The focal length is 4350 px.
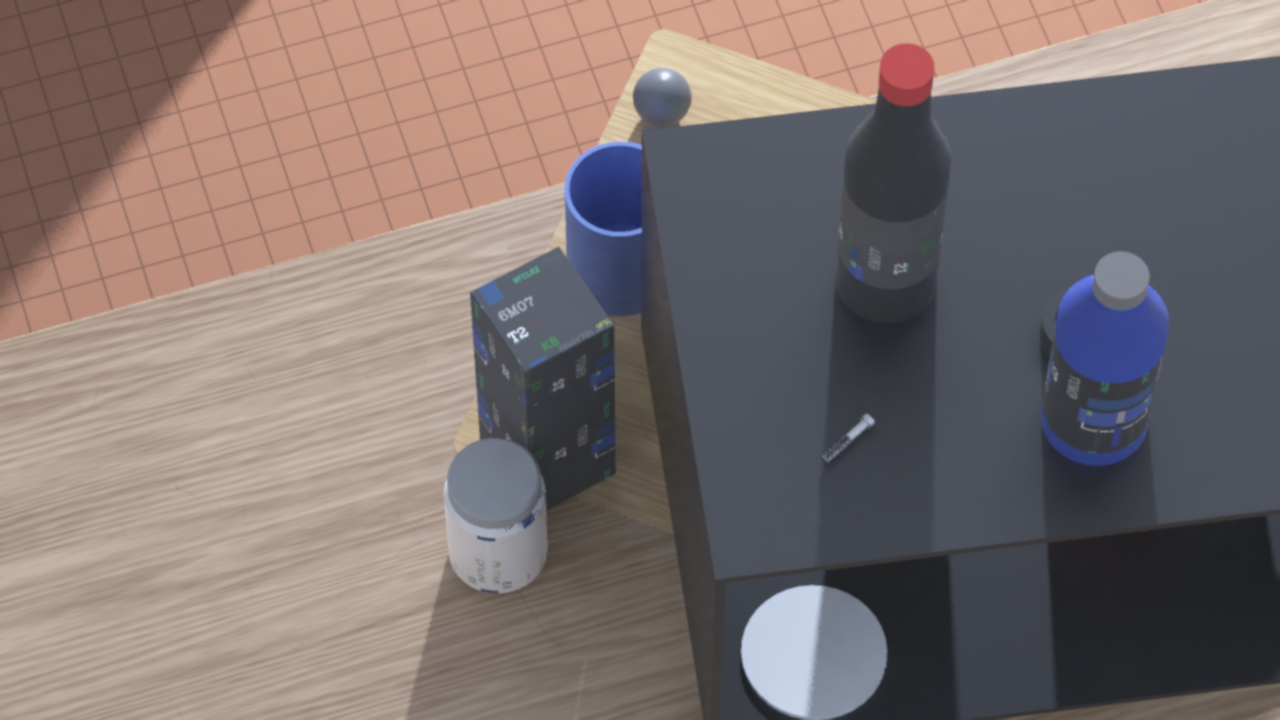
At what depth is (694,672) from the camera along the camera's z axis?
272.3cm

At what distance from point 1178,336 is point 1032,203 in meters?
0.123

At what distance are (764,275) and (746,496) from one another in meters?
0.148

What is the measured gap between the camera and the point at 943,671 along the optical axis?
2.717m

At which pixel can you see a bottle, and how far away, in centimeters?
(1105,363), 241.4 centimeters

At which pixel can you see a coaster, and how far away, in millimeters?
(814, 652), 2719 millimeters

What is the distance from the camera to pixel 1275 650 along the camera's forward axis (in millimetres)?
2724

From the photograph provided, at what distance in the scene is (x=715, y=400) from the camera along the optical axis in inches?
99.87

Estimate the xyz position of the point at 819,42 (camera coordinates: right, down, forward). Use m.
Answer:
(0.157, -0.277, 3.792)

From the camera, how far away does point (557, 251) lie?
2648 mm

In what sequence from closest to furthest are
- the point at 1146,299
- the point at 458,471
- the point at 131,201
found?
the point at 1146,299 → the point at 458,471 → the point at 131,201

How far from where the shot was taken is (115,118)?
147.78 inches

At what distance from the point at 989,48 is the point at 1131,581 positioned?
1.120 metres

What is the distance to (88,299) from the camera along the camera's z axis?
12.025 ft

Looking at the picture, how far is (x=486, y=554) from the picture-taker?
269.7 cm

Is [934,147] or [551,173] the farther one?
[551,173]

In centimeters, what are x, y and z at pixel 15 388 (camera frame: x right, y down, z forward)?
(-40.6, 1.9, 282.2)

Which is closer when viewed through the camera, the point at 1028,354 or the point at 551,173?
the point at 1028,354

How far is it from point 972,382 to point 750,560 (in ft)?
0.576
